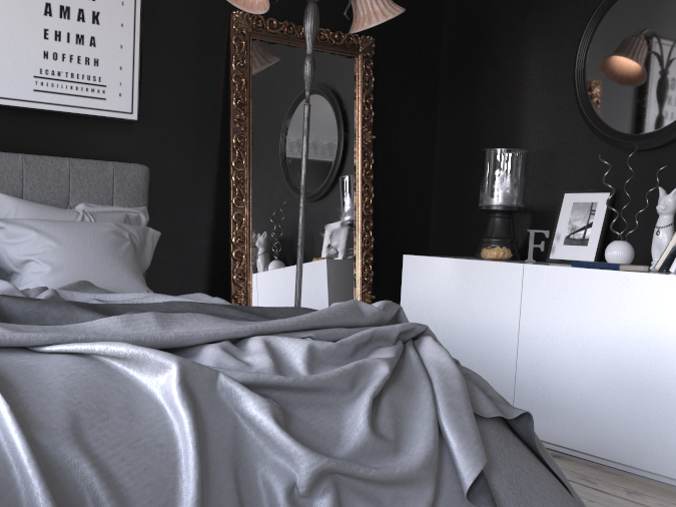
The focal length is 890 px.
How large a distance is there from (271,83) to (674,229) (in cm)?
231

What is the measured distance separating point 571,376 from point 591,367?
12 cm

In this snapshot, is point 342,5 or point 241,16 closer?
point 241,16

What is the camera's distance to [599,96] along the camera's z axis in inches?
192

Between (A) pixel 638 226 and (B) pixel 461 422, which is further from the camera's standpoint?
(A) pixel 638 226

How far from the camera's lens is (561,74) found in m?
5.13

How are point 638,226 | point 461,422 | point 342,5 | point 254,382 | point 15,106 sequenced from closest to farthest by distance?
point 254,382 → point 461,422 → point 15,106 → point 638,226 → point 342,5

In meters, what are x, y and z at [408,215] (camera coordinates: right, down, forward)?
(0.46, -0.24, 5.86)

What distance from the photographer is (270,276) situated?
16.7 feet

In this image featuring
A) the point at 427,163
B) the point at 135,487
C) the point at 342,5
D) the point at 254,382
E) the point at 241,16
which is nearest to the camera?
the point at 135,487

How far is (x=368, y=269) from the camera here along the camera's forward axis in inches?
216

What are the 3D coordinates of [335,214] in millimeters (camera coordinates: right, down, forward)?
(-14, -230, 5386)

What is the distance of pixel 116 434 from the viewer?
1.90 meters

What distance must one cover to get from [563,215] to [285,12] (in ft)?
6.45

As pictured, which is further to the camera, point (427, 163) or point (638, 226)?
point (427, 163)

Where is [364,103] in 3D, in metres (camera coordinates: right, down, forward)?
(0.16, -0.91, 5.51)

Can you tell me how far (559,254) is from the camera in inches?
195

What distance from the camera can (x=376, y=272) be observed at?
574cm

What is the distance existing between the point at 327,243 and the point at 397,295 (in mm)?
748

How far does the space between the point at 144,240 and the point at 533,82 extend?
2.48m

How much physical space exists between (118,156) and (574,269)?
2.39m

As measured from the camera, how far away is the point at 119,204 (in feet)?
14.9

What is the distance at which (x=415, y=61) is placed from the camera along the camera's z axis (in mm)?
5830
